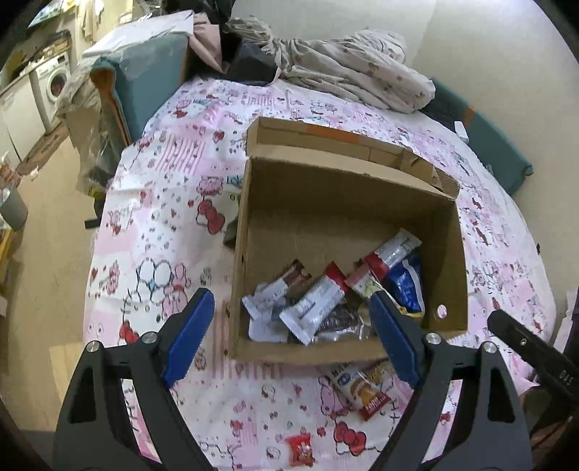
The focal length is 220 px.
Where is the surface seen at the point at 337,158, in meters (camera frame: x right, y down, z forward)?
(0.061, -0.096, 0.277)

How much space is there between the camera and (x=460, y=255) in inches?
9.09

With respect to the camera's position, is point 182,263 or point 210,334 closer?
point 210,334

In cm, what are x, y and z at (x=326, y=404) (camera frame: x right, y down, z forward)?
(4.3, 20.6, 20.6)

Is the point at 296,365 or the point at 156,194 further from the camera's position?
the point at 156,194

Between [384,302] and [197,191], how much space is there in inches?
12.88

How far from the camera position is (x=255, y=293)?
247mm

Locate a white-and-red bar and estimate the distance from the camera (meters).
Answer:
(315,304), 0.239 meters

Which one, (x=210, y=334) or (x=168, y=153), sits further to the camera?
(x=168, y=153)

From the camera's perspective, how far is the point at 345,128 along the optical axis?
1.847ft

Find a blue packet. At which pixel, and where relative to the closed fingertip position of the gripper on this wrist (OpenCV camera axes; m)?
(407, 286), offset (0.159, 0.039, 0.137)

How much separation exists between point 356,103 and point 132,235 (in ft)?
2.85

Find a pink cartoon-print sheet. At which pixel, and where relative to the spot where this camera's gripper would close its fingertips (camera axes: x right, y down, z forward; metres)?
[163,203], offset (-0.204, -0.081, 0.184)

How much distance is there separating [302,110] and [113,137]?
1.738 feet

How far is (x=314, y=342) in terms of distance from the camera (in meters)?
0.23

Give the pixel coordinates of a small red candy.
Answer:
(299, 450)

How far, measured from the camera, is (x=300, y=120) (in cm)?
55.7

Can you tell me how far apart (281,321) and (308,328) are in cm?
3.2

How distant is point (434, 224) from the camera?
0.29m

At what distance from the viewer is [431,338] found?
67 millimetres

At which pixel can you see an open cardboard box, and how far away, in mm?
[347,214], 311 mm

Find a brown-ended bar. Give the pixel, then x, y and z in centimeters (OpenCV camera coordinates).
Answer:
(286, 286), at (-0.5, 6.3, 25.2)

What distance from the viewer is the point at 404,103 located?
82.2cm
